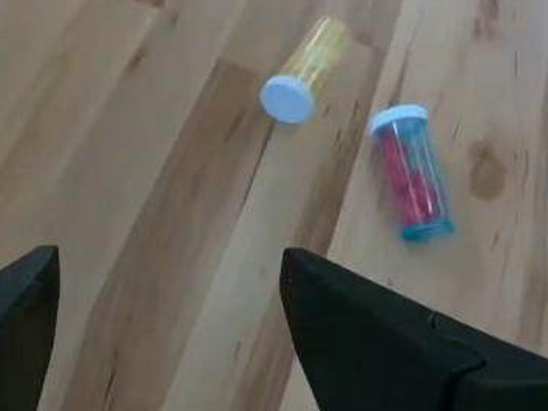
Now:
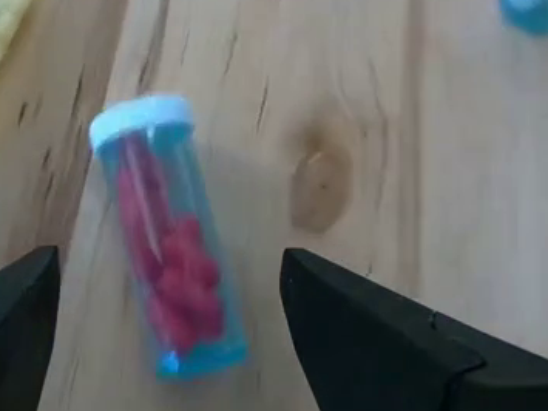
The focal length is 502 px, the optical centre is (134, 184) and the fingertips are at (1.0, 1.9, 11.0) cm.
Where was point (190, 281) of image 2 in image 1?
[423, 193]
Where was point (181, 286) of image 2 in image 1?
[419, 194]
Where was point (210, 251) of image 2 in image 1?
[432, 185]
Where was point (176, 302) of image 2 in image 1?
[416, 200]
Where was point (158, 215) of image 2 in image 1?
[405, 164]
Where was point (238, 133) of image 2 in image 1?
[441, 143]
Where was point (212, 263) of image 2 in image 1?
[433, 190]
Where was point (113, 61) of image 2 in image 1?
[374, 95]
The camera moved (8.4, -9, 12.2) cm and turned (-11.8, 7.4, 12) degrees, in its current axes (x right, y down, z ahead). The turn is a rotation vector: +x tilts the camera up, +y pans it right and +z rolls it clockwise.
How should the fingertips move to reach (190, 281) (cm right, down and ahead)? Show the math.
Match in image 1: (423, 193)
Lens distortion: small
With the camera's turn undone = (423, 193) rotated by (11.8, -7.4, -12) degrees = (335, 40)
Parallax in y = 40 - 281 = -241 px
Pixels from centre = 40 - 184 = -144 px
Depth = (focal length · move down - pixels from centre · move ahead) / parallax = (502 · (-9) - (-144) · 12.2) / (-241) = (-4518 - (-1756.8)) / (-241) = -2761.2 / (-241) = 11.5 cm
Right of the camera = (x - centre x) · depth / focal length = (190 - 134) · 11.5 / 502 = 1.3 cm
Down from the camera = (y - centre y) · depth / focal length = (281 - 184) · 11.5 / 502 = 2.2 cm
Offset = (right, down, depth) - fingertips = (1.3, 2.2, 11.5) - (1.0, 1.9, 11.0) = (0.3, 0.3, 0.5) cm
Between the fingers? yes
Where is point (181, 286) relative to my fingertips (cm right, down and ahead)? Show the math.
Match in image 1: (419, 194)
Lens distortion: small
With the camera's turn undone = (419, 194) rotated by (11.8, -7.4, -12) degrees = (331, 41)
Parallax in y = 41 - 286 = -245 px
Pixels from centre = 41 - 184 = -143 px
Depth = (focal length · move down - pixels from centre · move ahead) / parallax = (502 · (-9) - (-143) · 12.2) / (-245) = (-4518 - (-1744.6)) / (-245) = -2773.4 / (-245) = 11.3 cm
Right of the camera = (x - centre x) · depth / focal length = (181 - 134) · 11.3 / 502 = 1.1 cm
Down from the camera = (y - centre y) · depth / focal length = (286 - 184) · 11.3 / 502 = 2.3 cm
Offset = (right, down, depth) - fingertips = (1.1, 2.3, 11.3) - (1.0, 1.9, 11.0) = (0.1, 0.4, 0.3) cm
Between the fingers? yes
